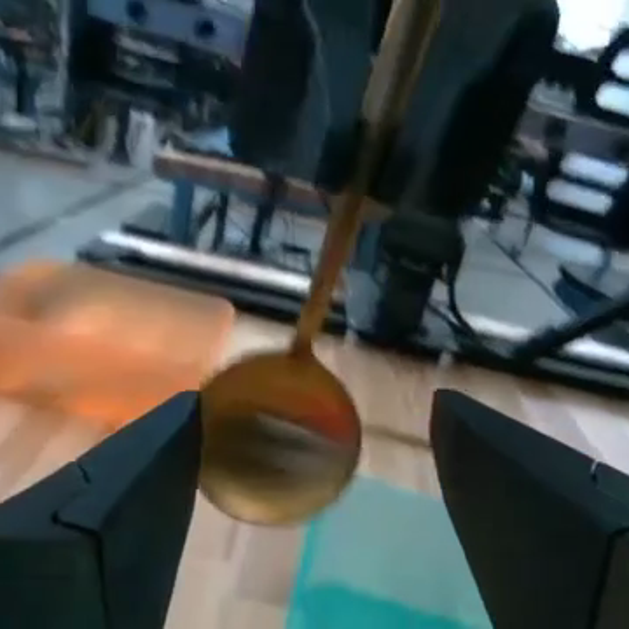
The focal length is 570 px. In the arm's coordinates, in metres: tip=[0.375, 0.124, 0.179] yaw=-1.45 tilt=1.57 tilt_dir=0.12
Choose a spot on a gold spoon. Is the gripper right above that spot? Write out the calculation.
Gold spoon: pixel (282, 427)
Spot straight below the gripper: (309, 481)
Gap right in the picture: about -0.007 m
Gap up in the picture: about 0.005 m
Picture right, in the arm's axes = (cos(yaw), sin(yaw)) = (cos(-1.45), sin(-1.45)) = (0.121, -0.993)
Picture up, in the arm's axes = (-sin(yaw), cos(yaw)) = (0.993, 0.121)
Move = gap right * picture right + gap up * picture up = -0.007 * (0.121, -0.993) + 0.005 * (0.993, 0.121) = (0.004, 0.008) m
New position = tip + move = (0.375, 0.124) + (0.004, 0.008) = (0.379, 0.132) m
Distance to move = sqrt(0.004^2 + 0.008^2) = 0.009 m
Lined up (within 0.02 m)? 0.009 < 0.02, so yes
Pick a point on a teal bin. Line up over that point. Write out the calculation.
Teal bin: pixel (383, 575)
Spot straight below the gripper: (309, 481)
Gap right in the picture: about 0.082 m
Gap up in the picture: about 0.146 m, after correcting for the viewing angle (in raw pixels, the point is below the landing spot)
Picture right, in the arm's axes = (cos(yaw), sin(yaw)) = (cos(-1.45), sin(-1.45)) = (0.121, -0.993)
Picture up, in the arm's axes = (-sin(yaw), cos(yaw)) = (0.993, 0.121)
Move = gap right * picture right + gap up * picture up = 0.082 * (0.121, -0.993) + 0.146 * (0.993, 0.121) = (0.155, -0.064) m
New position = tip + move = (0.375, 0.124) + (0.155, -0.064) = (0.530, 0.060) m
Distance to move = sqrt(0.155^2 + (-0.064)^2) = 0.168 m
Already lined up (within 0.02 m)? 0.168 >= 0.02, so no
